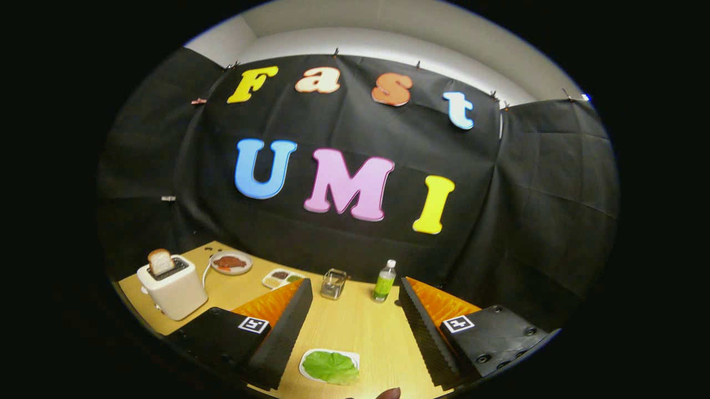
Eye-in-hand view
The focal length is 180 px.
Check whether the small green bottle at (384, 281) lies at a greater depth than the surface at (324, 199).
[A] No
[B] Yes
A
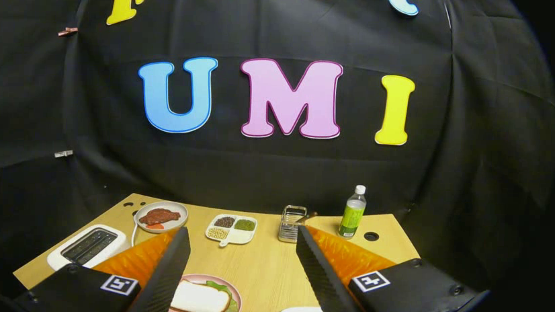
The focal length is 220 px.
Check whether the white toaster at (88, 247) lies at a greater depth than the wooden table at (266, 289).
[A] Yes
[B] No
B
